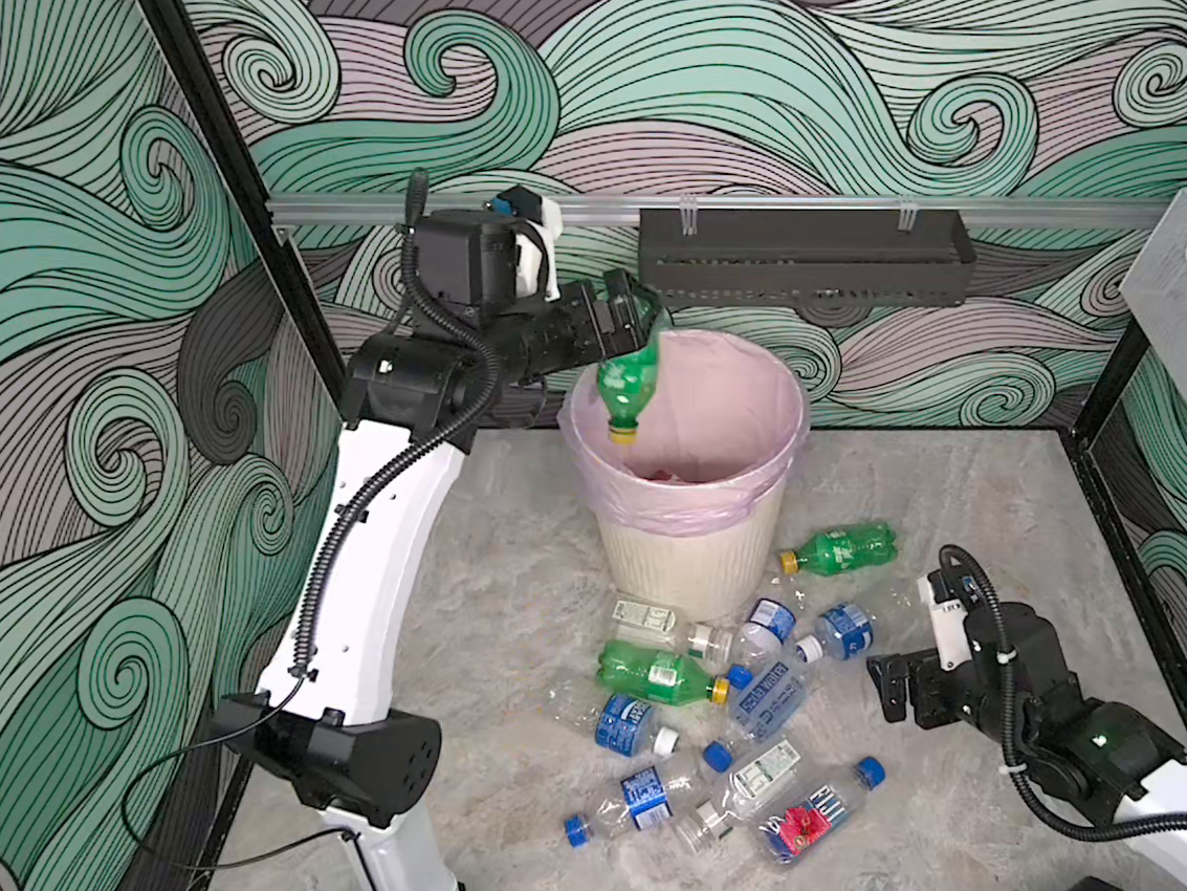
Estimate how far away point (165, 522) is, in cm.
82.2
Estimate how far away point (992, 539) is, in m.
1.105
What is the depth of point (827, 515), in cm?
112.6
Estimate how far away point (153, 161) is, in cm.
80.4
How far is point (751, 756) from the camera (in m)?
0.842
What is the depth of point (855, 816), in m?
0.823
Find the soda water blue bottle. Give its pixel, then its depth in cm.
(771, 698), 88.1 cm
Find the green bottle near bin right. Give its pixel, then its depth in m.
(870, 545), 1.027 m
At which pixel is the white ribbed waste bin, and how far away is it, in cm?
(710, 572), 91.2 cm
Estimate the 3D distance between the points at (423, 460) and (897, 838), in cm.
67.5
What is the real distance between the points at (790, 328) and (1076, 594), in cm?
54.6
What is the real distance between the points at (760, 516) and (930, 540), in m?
0.386
